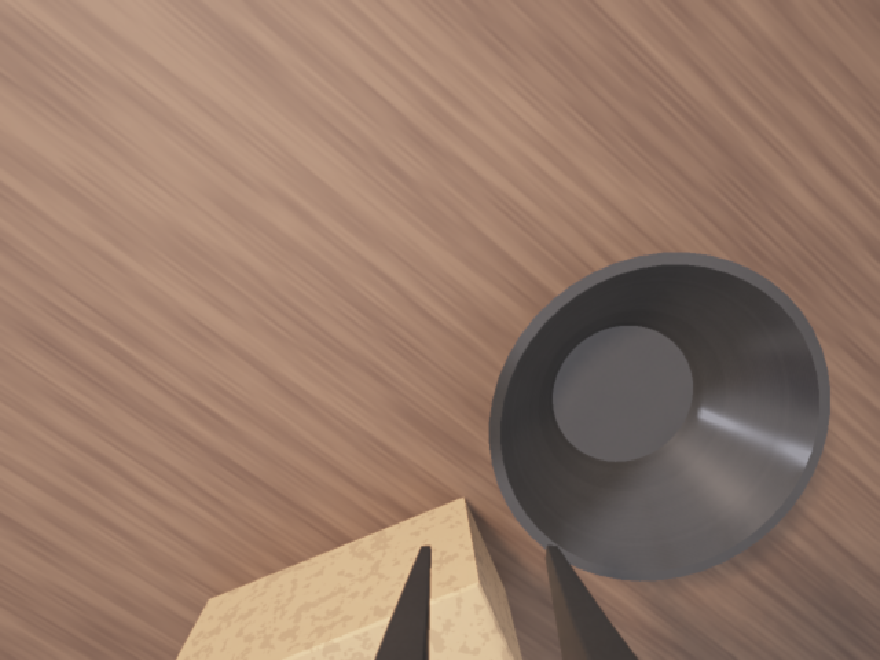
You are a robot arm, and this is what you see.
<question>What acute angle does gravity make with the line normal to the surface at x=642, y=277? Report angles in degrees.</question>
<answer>54</answer>
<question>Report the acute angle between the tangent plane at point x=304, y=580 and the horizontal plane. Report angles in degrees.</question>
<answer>90</answer>
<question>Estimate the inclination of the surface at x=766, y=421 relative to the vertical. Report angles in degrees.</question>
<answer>38</answer>
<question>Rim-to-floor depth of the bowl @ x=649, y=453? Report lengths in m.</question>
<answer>0.031</answer>
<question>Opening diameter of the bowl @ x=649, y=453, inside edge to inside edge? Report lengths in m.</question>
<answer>0.100</answer>
